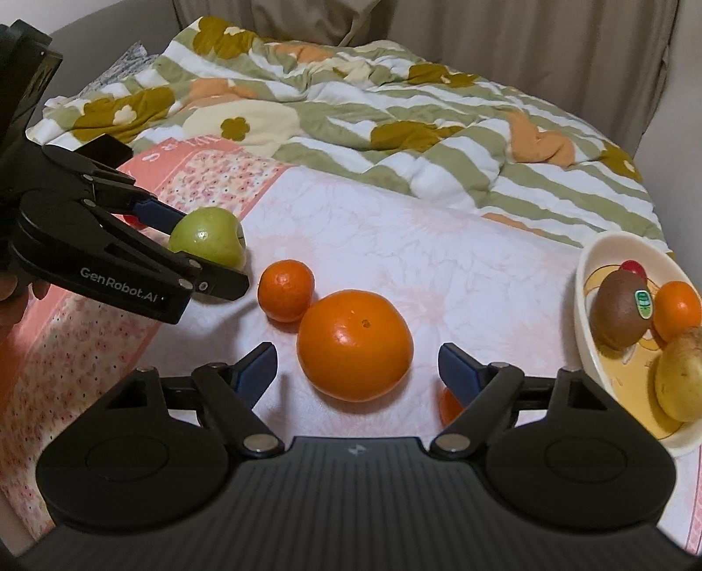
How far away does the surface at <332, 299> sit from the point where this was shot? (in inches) Roughly 6.5 in from the viewpoint.
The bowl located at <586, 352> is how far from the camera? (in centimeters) The camera is 16.3 cm from the bowl located at <586, 352>.
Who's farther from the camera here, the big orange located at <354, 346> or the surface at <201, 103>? Farther: the surface at <201, 103>
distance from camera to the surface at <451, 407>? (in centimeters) It's about 15.7 cm away.
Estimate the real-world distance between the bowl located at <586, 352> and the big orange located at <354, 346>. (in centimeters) Roughly 14.5 cm.
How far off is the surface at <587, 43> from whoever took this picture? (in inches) 30.0 in.
